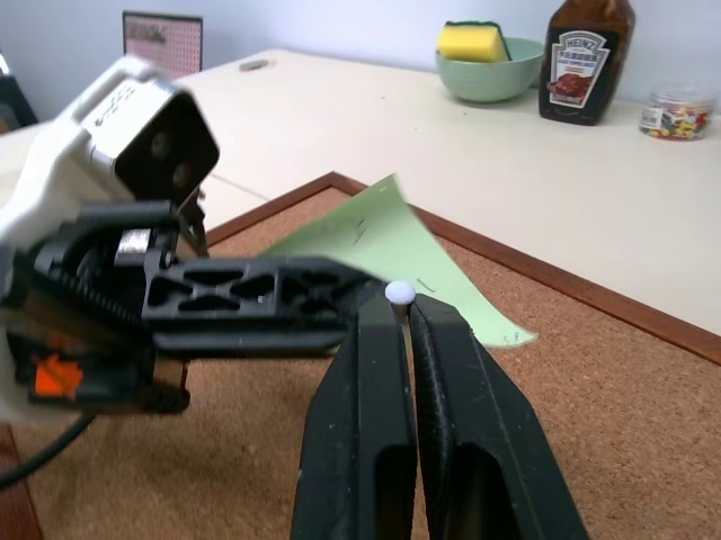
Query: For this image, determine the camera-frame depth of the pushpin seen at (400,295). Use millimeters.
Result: 97 mm
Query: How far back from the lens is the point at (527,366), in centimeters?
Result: 21 cm
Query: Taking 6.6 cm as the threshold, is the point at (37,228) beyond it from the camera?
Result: Yes
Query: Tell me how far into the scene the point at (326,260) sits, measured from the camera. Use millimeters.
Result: 122 mm
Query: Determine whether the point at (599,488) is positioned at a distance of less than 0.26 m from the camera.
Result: Yes
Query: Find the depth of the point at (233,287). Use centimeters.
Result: 12 cm
